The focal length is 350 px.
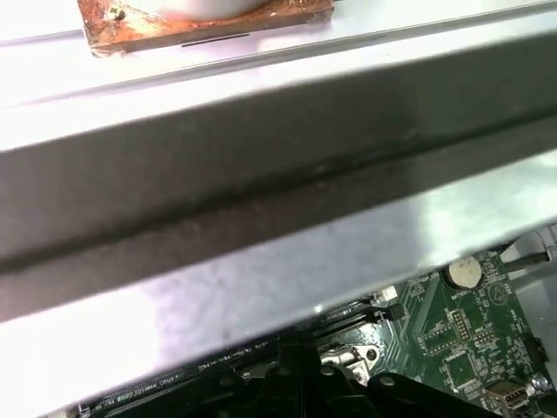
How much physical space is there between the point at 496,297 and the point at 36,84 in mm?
282

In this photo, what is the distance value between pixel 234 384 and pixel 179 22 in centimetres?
19.8

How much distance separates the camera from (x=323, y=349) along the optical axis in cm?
16.9

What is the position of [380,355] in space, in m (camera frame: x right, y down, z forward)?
(0.053, 0.073, 0.176)

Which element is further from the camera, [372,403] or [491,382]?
[491,382]

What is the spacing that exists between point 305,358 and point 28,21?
23.4 centimetres

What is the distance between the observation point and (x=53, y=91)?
18.6 centimetres

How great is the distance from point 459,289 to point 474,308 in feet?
0.047

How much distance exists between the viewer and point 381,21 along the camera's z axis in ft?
0.792

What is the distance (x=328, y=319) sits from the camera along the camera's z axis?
17.4 centimetres

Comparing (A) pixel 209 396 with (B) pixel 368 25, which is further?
(B) pixel 368 25

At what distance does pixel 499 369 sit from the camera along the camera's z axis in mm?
186

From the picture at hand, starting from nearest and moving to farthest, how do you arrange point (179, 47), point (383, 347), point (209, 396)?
point (209, 396) → point (383, 347) → point (179, 47)

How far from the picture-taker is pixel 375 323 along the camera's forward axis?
0.561ft

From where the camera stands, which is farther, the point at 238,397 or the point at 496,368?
the point at 496,368

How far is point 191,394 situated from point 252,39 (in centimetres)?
20.6

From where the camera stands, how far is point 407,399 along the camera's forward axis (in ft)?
0.305

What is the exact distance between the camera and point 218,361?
163 mm

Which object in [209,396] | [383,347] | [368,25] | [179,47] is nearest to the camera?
[209,396]

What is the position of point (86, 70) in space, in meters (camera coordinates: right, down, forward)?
(-0.107, -0.080, 0.192)

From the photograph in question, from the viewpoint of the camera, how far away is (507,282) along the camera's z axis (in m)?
0.198

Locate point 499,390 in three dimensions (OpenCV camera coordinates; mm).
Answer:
(116, 92, 177)
